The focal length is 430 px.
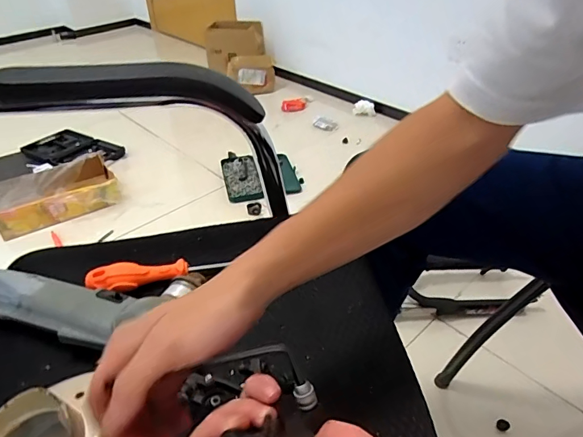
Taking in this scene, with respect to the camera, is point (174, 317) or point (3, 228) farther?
point (3, 228)

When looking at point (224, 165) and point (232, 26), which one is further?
point (232, 26)

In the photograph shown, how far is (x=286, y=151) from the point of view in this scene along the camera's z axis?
5.382 ft

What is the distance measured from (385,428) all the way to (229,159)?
130.1 centimetres

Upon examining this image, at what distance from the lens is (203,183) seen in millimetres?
1473

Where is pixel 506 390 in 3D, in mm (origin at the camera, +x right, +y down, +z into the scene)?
(427, 343, 864)

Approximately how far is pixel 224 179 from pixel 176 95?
1018mm

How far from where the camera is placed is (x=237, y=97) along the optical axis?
46.3cm

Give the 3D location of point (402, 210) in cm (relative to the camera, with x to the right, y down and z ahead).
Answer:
(8.6, -0.6, 33.4)

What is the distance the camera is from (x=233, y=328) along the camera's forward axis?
0.266 m

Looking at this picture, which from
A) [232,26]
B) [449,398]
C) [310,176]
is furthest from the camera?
[232,26]

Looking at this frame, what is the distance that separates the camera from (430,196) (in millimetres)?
342

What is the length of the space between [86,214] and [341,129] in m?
1.012

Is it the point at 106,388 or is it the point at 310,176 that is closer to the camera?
the point at 106,388

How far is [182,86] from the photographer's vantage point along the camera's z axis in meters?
0.448

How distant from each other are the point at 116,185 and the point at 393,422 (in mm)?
1228

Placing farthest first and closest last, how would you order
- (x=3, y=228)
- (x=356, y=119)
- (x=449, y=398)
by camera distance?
(x=356, y=119)
(x=3, y=228)
(x=449, y=398)

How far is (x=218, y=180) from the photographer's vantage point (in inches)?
58.76

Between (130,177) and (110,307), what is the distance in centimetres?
112.4

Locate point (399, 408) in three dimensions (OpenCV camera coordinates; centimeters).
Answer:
(8.9, 15.8, 35.9)

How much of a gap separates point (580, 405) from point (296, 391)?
868mm

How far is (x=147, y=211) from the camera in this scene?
52.63 inches

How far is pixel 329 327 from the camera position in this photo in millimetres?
429
